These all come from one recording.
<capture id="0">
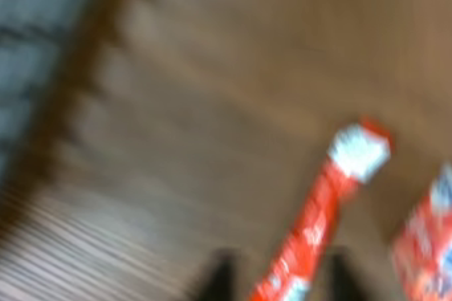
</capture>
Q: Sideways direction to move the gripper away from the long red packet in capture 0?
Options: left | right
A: left
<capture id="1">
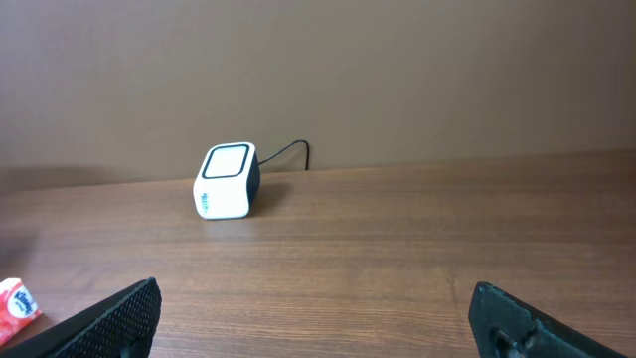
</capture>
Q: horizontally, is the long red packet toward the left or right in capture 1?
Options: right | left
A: left
